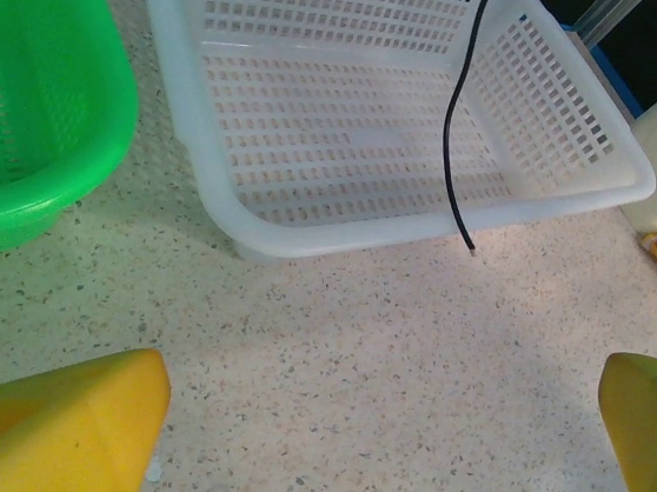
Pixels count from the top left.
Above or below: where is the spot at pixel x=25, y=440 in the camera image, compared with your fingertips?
Below.

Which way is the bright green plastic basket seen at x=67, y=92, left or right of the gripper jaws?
Left.

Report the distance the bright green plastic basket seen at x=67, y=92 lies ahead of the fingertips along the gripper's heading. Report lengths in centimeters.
17 cm.

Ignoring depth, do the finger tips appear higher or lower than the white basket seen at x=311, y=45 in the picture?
Lower.

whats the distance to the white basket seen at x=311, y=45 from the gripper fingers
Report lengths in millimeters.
367 mm.

